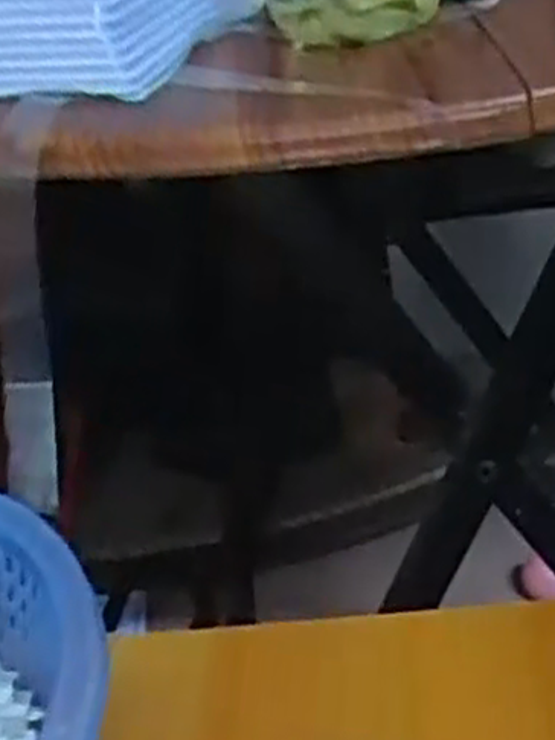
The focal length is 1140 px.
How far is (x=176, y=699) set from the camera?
468mm

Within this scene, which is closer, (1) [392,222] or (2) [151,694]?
(2) [151,694]

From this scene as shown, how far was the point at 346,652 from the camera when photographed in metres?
0.478

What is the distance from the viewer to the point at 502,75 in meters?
0.455

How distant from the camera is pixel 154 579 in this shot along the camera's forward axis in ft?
4.300

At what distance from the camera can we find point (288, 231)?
1047mm

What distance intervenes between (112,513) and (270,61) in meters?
0.860

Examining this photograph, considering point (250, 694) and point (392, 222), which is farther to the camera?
point (392, 222)

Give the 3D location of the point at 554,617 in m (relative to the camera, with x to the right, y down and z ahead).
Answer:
(0.121, 0.108, 0.485)

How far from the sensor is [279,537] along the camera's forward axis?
130.0 cm

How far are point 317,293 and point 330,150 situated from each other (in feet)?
2.353

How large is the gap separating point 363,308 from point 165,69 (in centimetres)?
69.1

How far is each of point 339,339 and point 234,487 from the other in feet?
0.722

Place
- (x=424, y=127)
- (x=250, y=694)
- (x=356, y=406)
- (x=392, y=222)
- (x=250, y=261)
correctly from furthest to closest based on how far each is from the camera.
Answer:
(x=356, y=406), (x=250, y=261), (x=392, y=222), (x=250, y=694), (x=424, y=127)

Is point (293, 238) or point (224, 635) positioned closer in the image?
point (224, 635)

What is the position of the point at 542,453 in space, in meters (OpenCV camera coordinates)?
(0.303, 0.096, 1.281)

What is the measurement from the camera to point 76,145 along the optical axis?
0.433 metres

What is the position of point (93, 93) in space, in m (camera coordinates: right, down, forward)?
(-0.073, -0.110, 0.467)

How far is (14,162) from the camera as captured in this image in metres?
0.445

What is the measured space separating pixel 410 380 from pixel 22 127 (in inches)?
33.29

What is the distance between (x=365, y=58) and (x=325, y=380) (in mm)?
799

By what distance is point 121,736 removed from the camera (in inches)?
18.11

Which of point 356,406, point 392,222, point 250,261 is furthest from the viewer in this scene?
point 356,406
